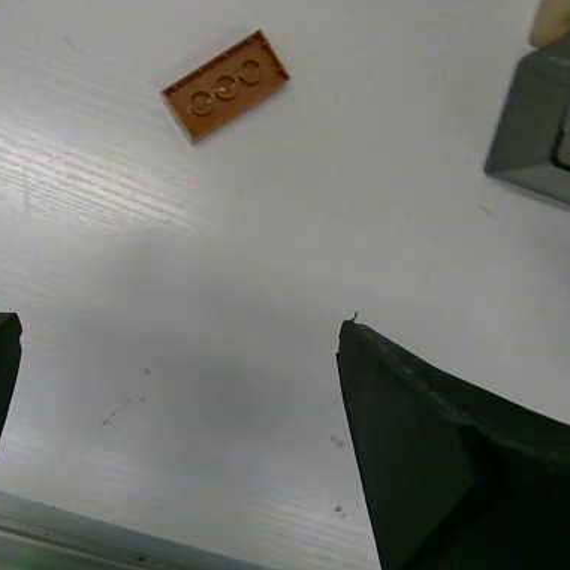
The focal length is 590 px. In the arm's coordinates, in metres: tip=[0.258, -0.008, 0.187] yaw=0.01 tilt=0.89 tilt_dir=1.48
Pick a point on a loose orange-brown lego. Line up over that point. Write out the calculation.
Loose orange-brown lego: at (226, 84)
Going straight down, the gripper lands at: (150, 295)
Gap right in the picture: about 0.041 m
Gap up in the picture: about 0.115 m
Picture right, in the arm's axes = (cos(yaw), sin(yaw)) = (cos(0.01), sin(0.01)) = (1.000, 0.010)
Picture up, in the arm's axes = (-sin(yaw), cos(yaw)) = (-0.010, 1.000)
Move = gap right * picture right + gap up * picture up = 0.041 * (1.000, 0.010) + 0.115 * (-0.010, 1.000) = (0.040, 0.115) m
New position = tip + move = (0.258, -0.008) + (0.040, 0.115) = (0.298, 0.107) m
Distance to move = sqrt(0.040^2 + 0.115^2) = 0.122 m
Lined up before moving (within 0.02 m)? 0.122 >= 0.02, so no
